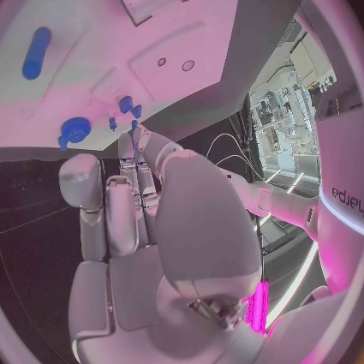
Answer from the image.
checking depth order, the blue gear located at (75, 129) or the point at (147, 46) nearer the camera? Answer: The point at (147, 46).
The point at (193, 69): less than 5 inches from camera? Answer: No.
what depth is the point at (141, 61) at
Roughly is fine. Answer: 5 inches.
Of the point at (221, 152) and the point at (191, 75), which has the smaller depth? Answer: The point at (191, 75).
